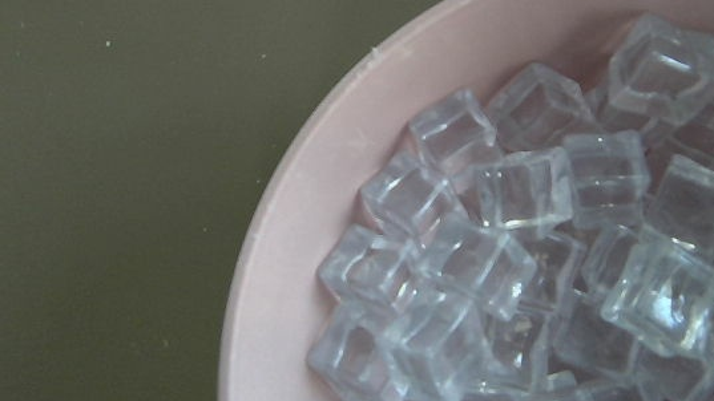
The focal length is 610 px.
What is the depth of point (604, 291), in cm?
17.2
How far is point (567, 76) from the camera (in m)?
0.189
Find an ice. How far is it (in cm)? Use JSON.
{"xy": [541, 108], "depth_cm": 18.4}
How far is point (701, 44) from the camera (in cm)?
16.7
